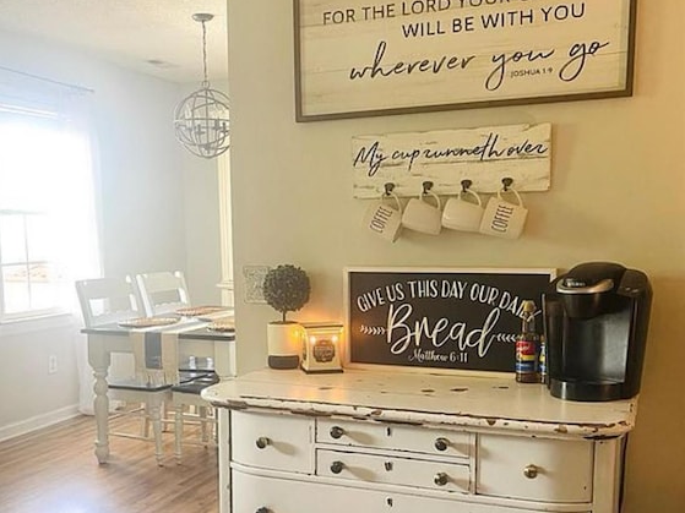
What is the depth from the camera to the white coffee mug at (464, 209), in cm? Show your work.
Opposite edges: (468, 190), (468, 233)
True size parallel to the image plane ≈ 11.6 cm
Apparent size = 233 − 190 = 43 px
Focal length ≈ 780 px
Distance from the camera = focal length × true size / apparent size = 780 × 11.6 / 43 = 210.4 cm
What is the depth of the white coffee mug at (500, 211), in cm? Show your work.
Opposite edges: (509, 190), (509, 239)
True size parallel to the image plane ≈ 13.1 cm
Apparent size = 239 − 190 = 49 px
Distance from the camera = focal length × true size / apparent size = 780 × 13.1 / 49 = 208.5 cm
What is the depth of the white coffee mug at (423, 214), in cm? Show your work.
Opposite edges: (423, 195), (423, 234)
True size parallel to the image plane ≈ 11.0 cm
Apparent size = 234 − 195 = 39 px
Distance from the camera = focal length × true size / apparent size = 780 × 11.0 / 39 = 220.0 cm
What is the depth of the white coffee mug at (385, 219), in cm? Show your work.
Opposite edges: (386, 196), (386, 240)
True size parallel to the image plane ≈ 12.8 cm
Apparent size = 240 − 196 = 44 px
Distance from the camera = focal length × true size / apparent size = 780 × 12.8 / 44 = 226.9 cm
